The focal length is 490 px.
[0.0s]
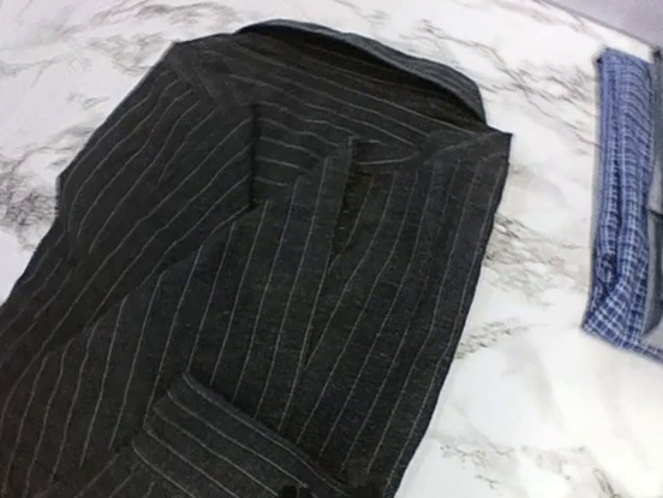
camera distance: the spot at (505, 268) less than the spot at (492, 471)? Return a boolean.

false

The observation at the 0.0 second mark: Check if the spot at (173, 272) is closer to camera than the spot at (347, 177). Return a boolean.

true

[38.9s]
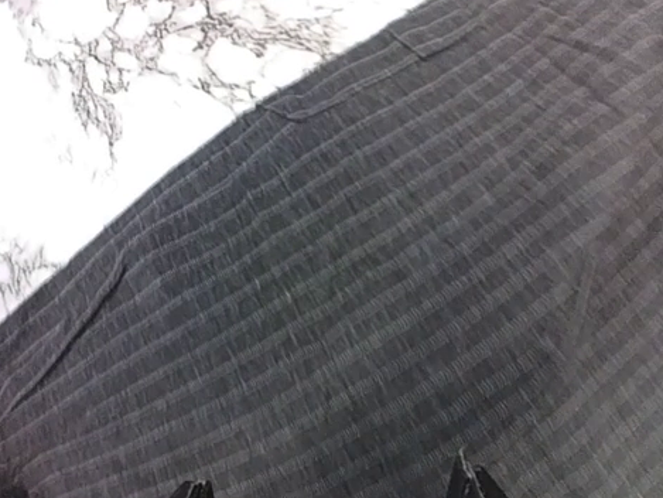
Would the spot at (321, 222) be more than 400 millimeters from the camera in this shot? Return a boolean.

false

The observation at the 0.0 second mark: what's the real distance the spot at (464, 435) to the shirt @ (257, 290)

around 120 millimeters

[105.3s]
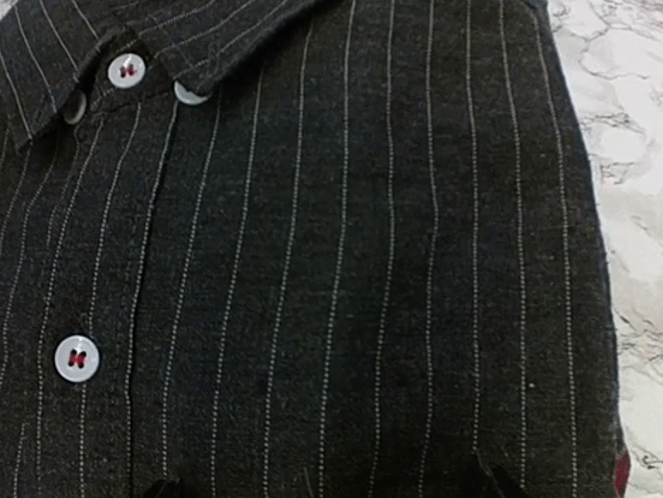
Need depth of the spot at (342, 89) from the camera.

around 125 millimeters

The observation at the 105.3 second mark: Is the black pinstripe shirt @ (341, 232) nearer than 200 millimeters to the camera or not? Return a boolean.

true

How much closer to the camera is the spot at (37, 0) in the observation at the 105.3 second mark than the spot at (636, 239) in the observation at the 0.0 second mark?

68 millimeters

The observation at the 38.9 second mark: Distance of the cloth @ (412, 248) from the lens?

around 179 millimeters

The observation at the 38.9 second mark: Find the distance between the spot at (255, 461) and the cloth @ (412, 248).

around 100 millimeters

